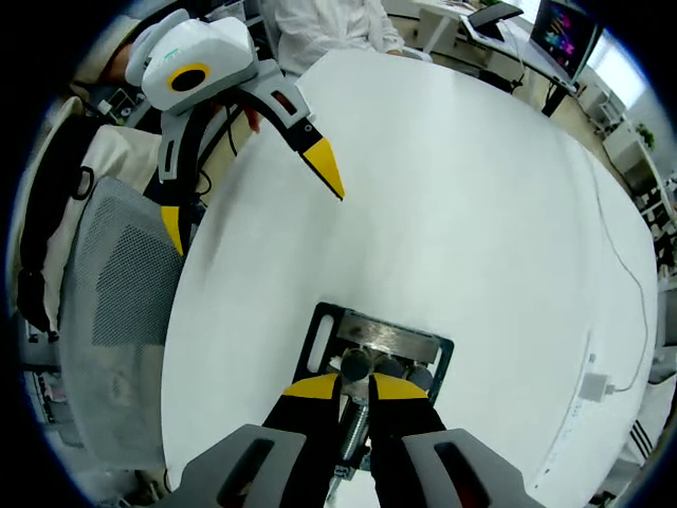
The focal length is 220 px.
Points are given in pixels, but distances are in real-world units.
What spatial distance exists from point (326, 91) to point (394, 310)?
0.341 m

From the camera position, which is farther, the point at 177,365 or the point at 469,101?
the point at 469,101

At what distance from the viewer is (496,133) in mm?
246

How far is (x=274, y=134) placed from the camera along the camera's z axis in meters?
0.258

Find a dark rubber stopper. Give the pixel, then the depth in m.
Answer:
[355, 363], 0.124 m

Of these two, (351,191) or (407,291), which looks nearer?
(407,291)

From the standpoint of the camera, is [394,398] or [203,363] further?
[203,363]

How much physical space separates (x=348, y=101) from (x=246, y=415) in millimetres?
431

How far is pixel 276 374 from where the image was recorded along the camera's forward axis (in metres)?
0.197

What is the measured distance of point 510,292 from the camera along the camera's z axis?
0.200 meters

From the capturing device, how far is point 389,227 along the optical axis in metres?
0.221

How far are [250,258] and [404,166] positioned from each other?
0.201 metres

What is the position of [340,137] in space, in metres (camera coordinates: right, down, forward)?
(-0.013, -0.168, 0.250)

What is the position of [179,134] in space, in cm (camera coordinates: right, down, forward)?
(-12.7, -10.0, 10.7)

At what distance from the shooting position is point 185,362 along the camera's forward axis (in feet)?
0.661

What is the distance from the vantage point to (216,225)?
0.234 metres

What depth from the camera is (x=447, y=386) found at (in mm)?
185

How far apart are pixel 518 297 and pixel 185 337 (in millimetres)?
390
